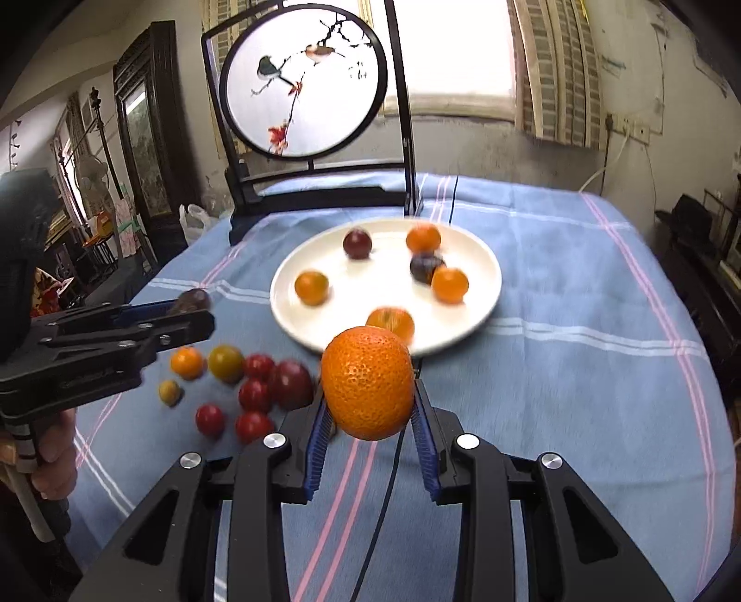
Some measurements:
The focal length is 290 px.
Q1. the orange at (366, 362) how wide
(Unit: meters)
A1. 0.032 m

